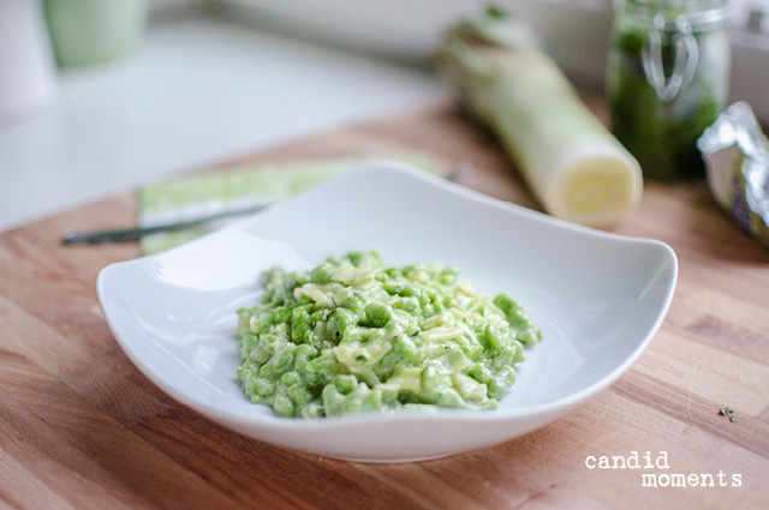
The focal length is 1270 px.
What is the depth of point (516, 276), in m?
0.58
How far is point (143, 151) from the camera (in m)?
0.86
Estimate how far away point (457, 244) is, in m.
0.60
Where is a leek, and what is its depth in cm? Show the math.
Position in the image: (540, 120)
Edges: (458, 24), (621, 216)
Span in the image = sqrt((621 - 458)**2 + (216 - 24)**2) = 252 px
True span ~ 14.2 cm
Depth = focal length * true span / span in the image = 1270 * 14.2 / 252 = 71.6 cm
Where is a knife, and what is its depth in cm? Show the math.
Position in the image: (188, 223)
Edges: (61, 241), (469, 169)
Span in the image = sqrt((469 - 61)**2 + (241 - 169)**2) = 414 px
True span ~ 21.2 cm
Depth = focal length * true span / span in the image = 1270 * 21.2 / 414 = 65.0 cm
